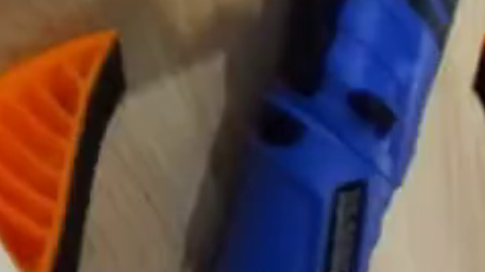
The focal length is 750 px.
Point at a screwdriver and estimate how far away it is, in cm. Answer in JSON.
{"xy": [363, 68], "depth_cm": 20.7}
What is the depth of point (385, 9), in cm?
20.6
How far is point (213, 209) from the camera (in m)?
0.234
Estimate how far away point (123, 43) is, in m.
0.199
